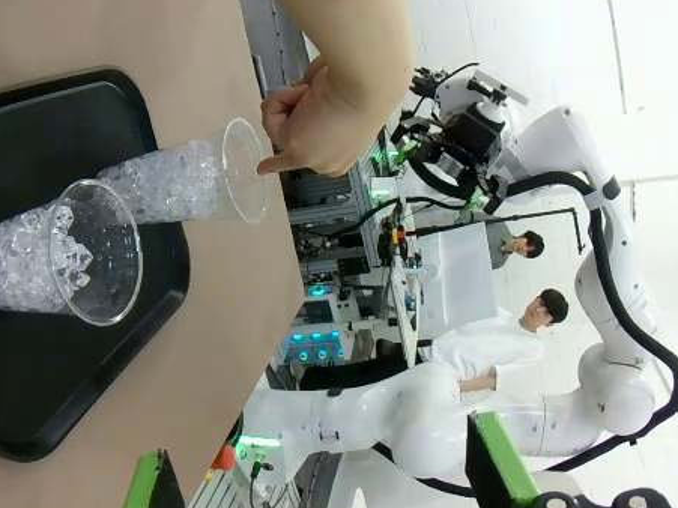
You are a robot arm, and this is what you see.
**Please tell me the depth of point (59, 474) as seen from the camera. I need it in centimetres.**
It's roughly 38.4cm from the lens.

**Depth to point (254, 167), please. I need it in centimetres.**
48.9cm, roughly.

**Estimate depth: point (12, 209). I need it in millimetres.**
Estimated at 372mm.

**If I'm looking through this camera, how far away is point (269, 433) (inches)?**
36.2in from the camera.

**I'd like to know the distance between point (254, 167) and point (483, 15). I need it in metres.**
About 3.909m apart.

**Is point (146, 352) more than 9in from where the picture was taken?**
yes

